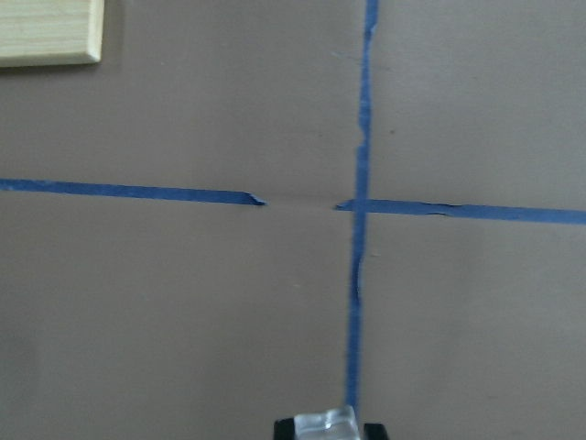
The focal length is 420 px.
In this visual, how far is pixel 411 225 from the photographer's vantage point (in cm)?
31.6

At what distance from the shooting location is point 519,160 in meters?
0.309

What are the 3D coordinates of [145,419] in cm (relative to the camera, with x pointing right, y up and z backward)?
(-11.7, -15.7, -33.2)

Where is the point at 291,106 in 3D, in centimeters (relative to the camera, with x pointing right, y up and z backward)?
(-0.2, 8.8, -33.5)

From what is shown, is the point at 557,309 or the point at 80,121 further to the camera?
the point at 80,121

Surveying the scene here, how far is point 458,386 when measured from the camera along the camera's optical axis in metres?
0.304

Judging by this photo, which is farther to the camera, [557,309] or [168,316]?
[168,316]

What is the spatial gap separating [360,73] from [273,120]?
77 millimetres

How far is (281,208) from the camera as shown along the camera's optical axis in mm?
330

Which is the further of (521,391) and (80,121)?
(80,121)

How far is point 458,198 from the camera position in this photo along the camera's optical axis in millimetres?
313

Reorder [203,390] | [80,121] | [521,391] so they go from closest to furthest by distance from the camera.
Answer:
[521,391]
[203,390]
[80,121]

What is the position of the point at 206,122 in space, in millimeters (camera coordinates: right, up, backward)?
(-71, 78, -343)

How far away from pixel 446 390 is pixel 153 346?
22.4 cm

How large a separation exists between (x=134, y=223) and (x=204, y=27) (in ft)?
0.559

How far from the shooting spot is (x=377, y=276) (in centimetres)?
31.7

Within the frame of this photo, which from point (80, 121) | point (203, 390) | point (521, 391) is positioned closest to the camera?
point (521, 391)

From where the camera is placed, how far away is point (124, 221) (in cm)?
34.6

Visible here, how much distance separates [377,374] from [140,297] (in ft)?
0.635

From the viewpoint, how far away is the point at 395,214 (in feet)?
1.044

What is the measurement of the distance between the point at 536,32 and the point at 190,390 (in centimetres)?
37.8

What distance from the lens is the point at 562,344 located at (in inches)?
11.68

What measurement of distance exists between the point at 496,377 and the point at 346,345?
0.353ft
